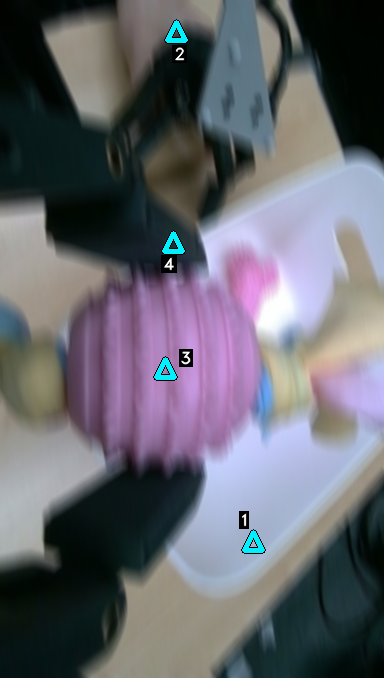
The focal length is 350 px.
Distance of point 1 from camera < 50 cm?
Yes
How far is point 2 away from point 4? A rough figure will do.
27 cm
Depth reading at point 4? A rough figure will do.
8 cm
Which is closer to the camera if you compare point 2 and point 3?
Point 3
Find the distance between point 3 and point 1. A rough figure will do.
19 cm
